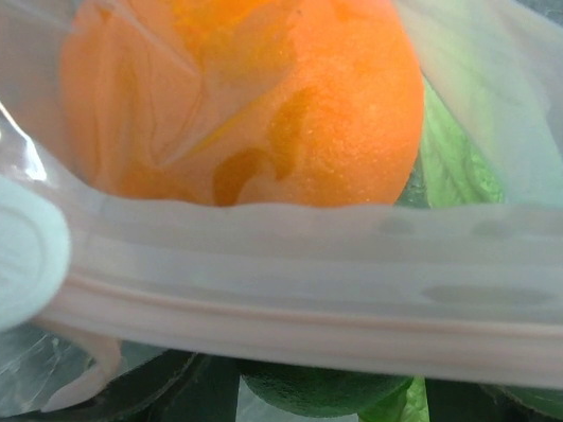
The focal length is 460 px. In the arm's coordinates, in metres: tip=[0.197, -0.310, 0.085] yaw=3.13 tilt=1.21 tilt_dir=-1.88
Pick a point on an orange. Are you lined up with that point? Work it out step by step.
Orange: at (245, 101)
Going straight down, the gripper lands at: (235, 326)
Error right in the image: about -0.046 m (as if seen from straight overhead; perspective puts the point's pixel right of the landing spot)
Error up in the image: about 0.048 m
Image right, in the arm's axes = (cos(yaw), sin(yaw)) = (cos(3.13), sin(3.13)) = (-1.000, 0.012)
Image up, in the arm's axes = (-sin(yaw), cos(yaw)) = (-0.012, -1.000)
Move = error right * image right + error up * image up = -0.046 * (-1.000, 0.012) + 0.048 * (-0.012, -1.000) = (0.045, -0.049) m
Goal = tip + move = (0.197, -0.310) + (0.045, -0.049) = (0.242, -0.359) m
Length of the move = sqrt(0.045^2 + (-0.049)^2) = 0.067 m
Lined up (within 0.02 m)? 0.067 >= 0.02, so no
